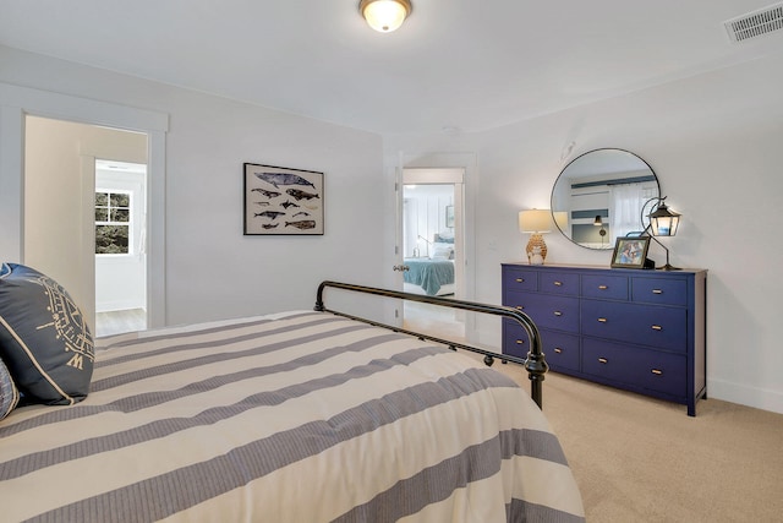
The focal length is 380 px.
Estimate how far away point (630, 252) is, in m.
2.939
